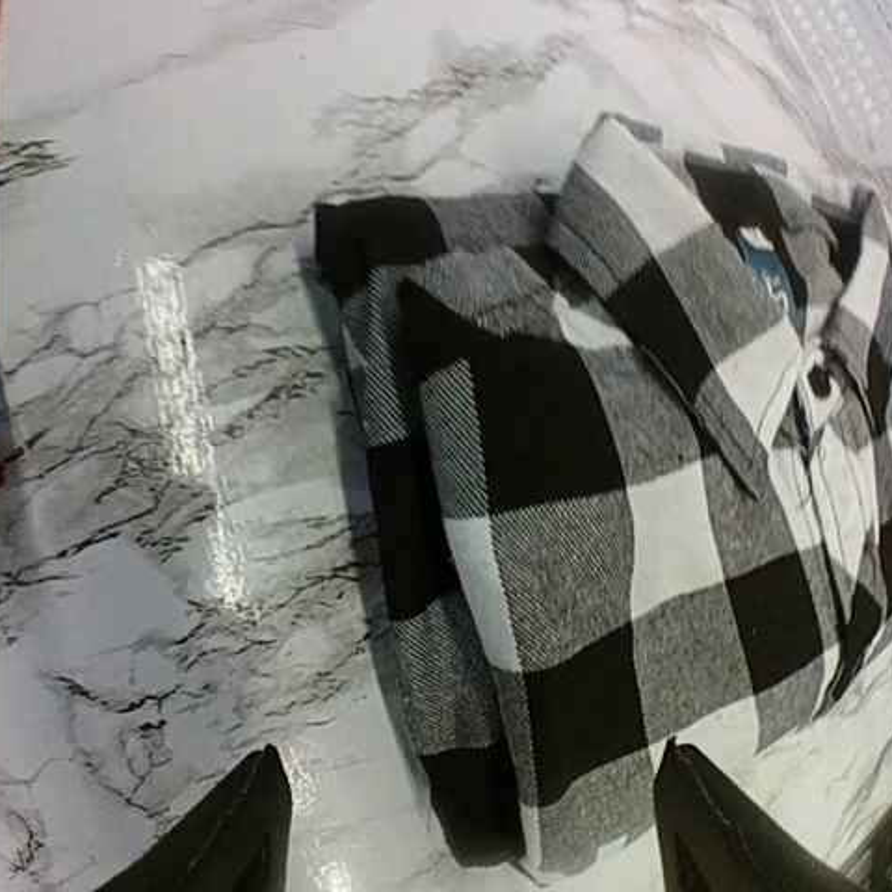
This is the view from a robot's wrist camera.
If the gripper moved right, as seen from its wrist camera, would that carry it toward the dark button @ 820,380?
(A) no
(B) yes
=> (B) yes
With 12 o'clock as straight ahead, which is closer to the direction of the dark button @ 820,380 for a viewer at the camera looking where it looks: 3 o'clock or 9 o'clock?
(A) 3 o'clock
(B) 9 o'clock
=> (A) 3 o'clock
